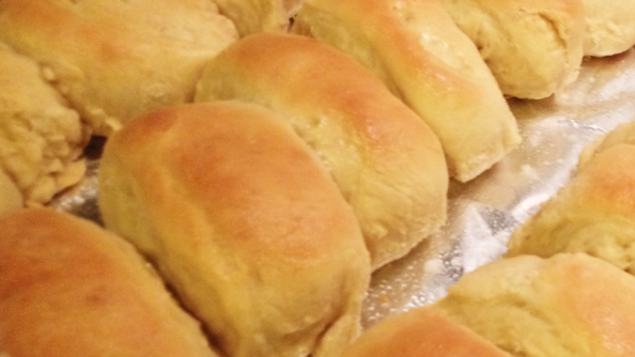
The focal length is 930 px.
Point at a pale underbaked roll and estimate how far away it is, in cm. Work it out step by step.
Location: (239, 230)
Edges: (141, 117), (342, 347)
Apparent size = √((342 − 141)² + (347 − 117)²) = 305 px
True size ≈ 8.0 cm
Distance from the camera = focal length × true size ÷ apparent size = 930 × 8.0 ÷ 305 = 24.4 cm
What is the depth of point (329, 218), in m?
0.247
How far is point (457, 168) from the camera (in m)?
0.308
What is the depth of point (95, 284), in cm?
22.4
